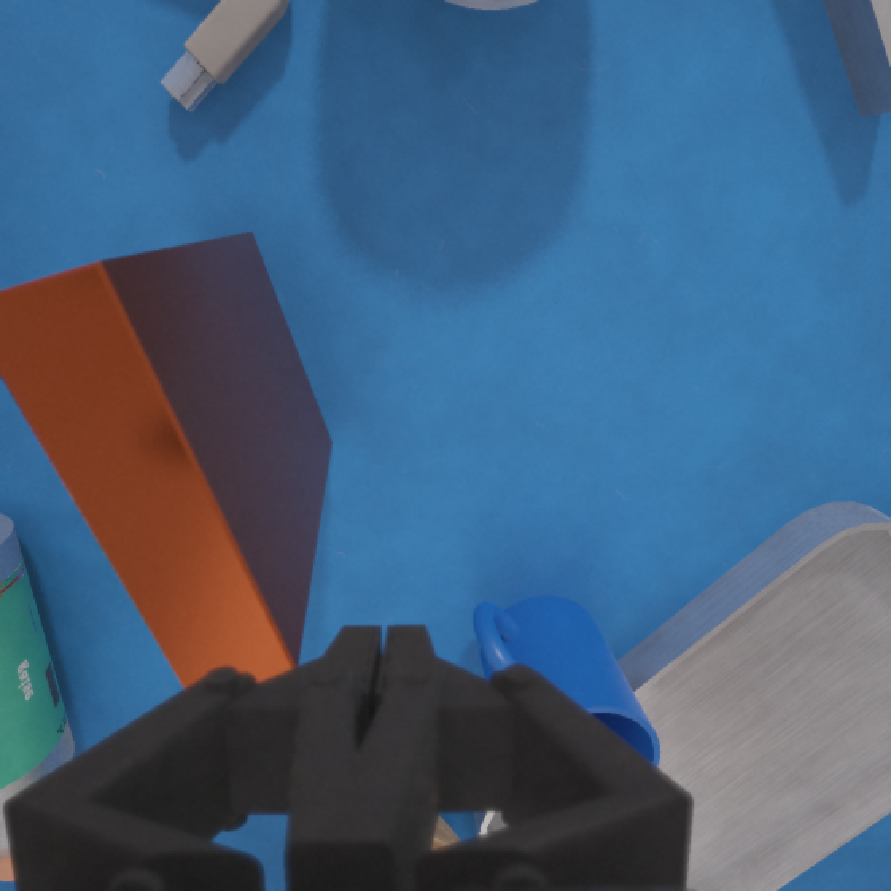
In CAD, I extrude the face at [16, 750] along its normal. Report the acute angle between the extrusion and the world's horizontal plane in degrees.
38°
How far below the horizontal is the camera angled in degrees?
68°
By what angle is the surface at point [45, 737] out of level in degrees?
76°
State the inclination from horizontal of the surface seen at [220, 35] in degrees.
0°
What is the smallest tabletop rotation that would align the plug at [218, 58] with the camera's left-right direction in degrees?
43°
